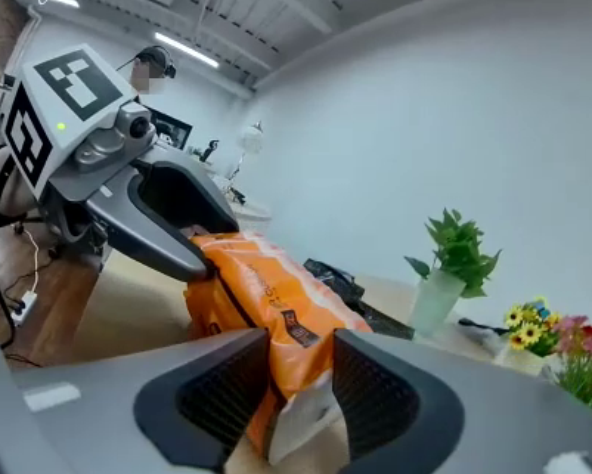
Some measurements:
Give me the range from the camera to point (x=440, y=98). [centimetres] Approximately 95.3 centimetres.
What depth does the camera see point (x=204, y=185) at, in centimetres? Somewhere near 19.6 centimetres.
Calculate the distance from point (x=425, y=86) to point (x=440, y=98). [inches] roughly 6.2 inches
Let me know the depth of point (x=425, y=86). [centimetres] 103.4 centimetres or so.
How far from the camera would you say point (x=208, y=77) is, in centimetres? Depth: 371.8 centimetres.
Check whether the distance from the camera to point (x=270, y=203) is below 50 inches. no
